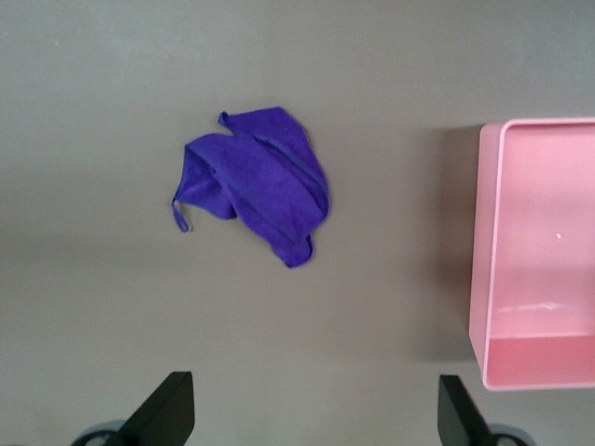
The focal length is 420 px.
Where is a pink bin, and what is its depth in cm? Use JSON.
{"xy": [580, 269], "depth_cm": 57.0}
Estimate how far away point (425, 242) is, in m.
0.564
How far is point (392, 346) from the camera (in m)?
0.611
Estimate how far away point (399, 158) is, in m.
0.531
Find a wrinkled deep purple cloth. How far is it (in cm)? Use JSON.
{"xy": [260, 175], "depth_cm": 49.7}
